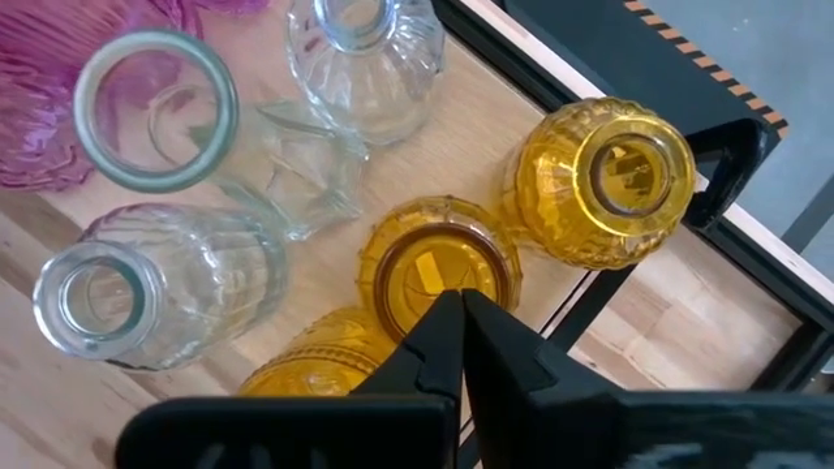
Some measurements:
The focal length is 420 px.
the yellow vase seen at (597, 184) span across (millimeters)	57
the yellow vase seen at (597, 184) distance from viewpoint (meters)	0.13
